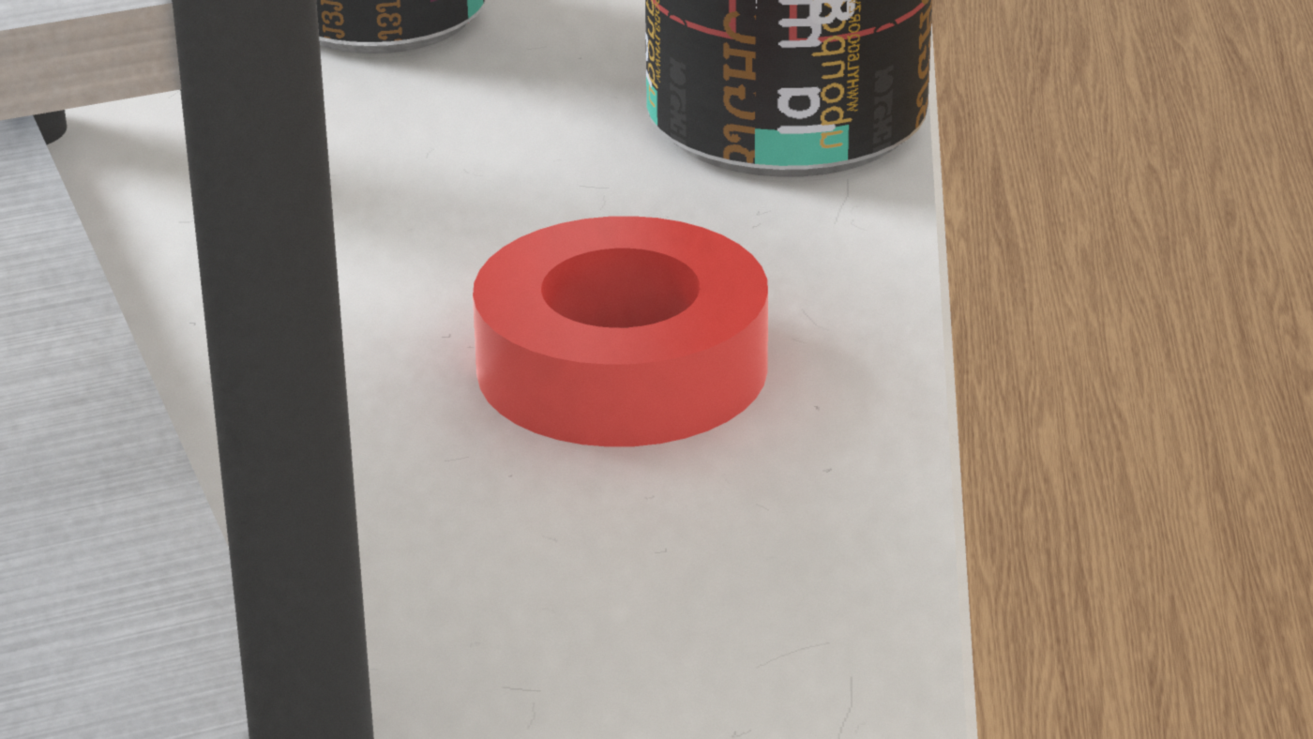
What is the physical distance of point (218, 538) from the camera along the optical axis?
0.54m

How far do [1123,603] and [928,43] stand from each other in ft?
3.83

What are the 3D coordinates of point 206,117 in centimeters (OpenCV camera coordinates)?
(-6.3, -3.6, 42.2)

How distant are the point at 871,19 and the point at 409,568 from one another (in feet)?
0.60

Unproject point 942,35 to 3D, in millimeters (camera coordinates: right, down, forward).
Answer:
(238, -279, 2492)

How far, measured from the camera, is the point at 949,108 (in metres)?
2.38

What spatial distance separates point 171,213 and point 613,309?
0.11 meters

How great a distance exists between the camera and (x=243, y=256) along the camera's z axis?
43.2cm

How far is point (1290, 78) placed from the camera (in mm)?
2416

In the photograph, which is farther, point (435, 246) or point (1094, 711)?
point (1094, 711)

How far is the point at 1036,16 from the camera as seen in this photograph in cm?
252.1

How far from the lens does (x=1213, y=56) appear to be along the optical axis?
8.042 ft

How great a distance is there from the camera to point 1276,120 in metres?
2.35

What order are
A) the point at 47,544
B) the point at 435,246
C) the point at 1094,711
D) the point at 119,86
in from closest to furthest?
the point at 119,86 < the point at 47,544 < the point at 435,246 < the point at 1094,711

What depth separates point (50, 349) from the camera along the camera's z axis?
0.59 metres

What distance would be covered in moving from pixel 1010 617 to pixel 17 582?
131.9cm

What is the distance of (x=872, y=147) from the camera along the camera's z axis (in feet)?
2.23

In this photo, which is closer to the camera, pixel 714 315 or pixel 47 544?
pixel 47 544

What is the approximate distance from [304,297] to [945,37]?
6.855 ft

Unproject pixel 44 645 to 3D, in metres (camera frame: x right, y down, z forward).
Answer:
(-0.105, 0.047, 0.510)

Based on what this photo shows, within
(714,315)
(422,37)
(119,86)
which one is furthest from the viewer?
(422,37)

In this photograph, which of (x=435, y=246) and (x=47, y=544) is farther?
(x=435, y=246)

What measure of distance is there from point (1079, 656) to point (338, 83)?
1117 millimetres
